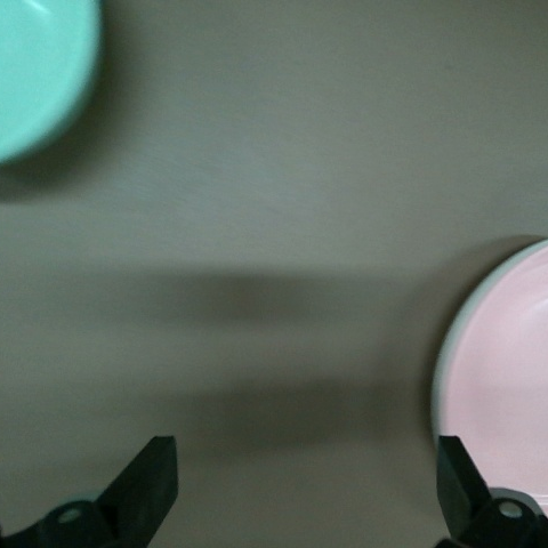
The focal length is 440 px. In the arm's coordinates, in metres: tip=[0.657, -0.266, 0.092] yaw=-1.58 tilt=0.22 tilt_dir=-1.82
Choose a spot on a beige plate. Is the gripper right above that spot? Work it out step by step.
Beige plate: pixel (446, 355)
Where the gripper would land: (283, 365)
Gap right in the image ≈ 0.096 m
Gap up in the image ≈ 0.001 m
Image right, in the arm's axes = (cos(yaw), sin(yaw)) = (cos(-1.58), sin(-1.58)) = (-0.009, -1.000)
Image up, in the arm's axes = (-sin(yaw), cos(yaw)) = (1.000, -0.009)
Move = gap right · image right + gap up · image up = 0.096 · (-0.009, -1.000) + 0.001 · (1.000, -0.009) = (0.000, -0.096) m
New position = tip + move = (0.657, -0.266) + (0.000, -0.096) = (0.657, -0.362) m
Length of the move = √(0.000² + (-0.096)²) = 0.096 m
Lined up (within 0.02 m)? 0.096 ≥ 0.02, so no
